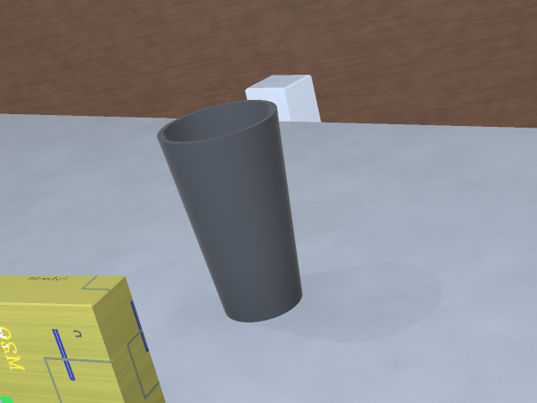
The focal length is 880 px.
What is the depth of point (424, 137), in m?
0.71
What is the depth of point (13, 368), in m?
0.41
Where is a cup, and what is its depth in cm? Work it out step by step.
Pixel: (238, 204)
Opposite edges: (211, 106), (281, 314)
Apparent span = √((281 − 211)² + (314 − 106)²) = 219 px
Physical span ≈ 12.3 cm
Depth = focal length × physical span ÷ apparent span = 880 × 12.3 ÷ 219 = 49.4 cm
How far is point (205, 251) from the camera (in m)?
0.48
